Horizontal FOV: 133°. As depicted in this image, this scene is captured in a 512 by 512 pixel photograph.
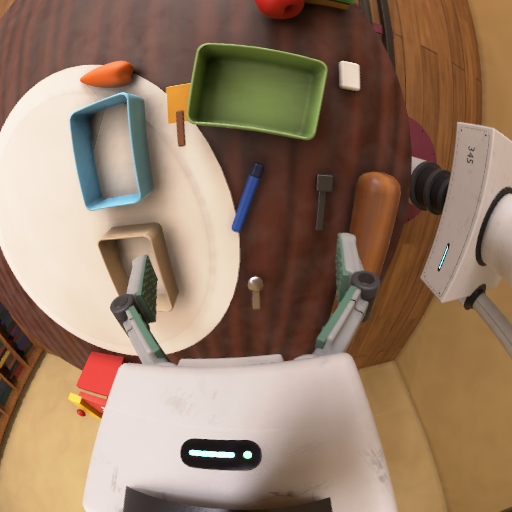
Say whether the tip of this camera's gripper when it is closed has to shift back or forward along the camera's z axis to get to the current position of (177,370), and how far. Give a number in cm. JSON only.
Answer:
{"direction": "back", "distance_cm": 10.1}

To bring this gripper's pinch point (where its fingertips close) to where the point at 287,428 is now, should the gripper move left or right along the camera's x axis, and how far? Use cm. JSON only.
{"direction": "right", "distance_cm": 1.8}

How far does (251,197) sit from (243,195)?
1.0 cm

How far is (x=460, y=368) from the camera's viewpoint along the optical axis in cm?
99.1

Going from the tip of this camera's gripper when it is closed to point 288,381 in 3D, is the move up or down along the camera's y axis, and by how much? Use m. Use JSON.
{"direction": "down", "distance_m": 0.032}

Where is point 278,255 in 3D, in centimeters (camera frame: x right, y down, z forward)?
(3.3, -0.1, 31.8)

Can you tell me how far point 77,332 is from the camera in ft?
1.359

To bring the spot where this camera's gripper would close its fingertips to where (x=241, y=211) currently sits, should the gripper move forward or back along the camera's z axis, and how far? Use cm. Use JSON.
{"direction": "forward", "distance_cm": 11.3}

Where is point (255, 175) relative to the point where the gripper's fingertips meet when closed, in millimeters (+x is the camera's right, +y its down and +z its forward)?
(10, -95, 89)

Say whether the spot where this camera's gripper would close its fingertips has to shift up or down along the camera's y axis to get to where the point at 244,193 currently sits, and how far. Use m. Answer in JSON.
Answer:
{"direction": "up", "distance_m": 0.077}

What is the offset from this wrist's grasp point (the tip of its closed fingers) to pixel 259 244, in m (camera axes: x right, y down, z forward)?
(0.015, -0.017, 0.150)

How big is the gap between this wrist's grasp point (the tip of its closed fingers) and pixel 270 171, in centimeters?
14.5

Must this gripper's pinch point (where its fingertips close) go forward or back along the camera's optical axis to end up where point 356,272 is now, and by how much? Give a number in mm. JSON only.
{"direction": "back", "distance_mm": 50}

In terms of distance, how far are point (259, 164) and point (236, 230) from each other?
9.0 cm

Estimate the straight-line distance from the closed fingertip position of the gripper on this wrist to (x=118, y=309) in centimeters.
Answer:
9.0

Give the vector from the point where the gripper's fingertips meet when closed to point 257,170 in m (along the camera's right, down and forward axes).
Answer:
(0.012, -0.100, 0.086)

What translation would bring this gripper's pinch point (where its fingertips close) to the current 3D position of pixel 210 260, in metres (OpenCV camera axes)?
(-0.055, 0.006, 0.154)

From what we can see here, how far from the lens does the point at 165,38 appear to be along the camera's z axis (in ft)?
0.509

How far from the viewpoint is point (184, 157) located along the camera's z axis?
23.7cm
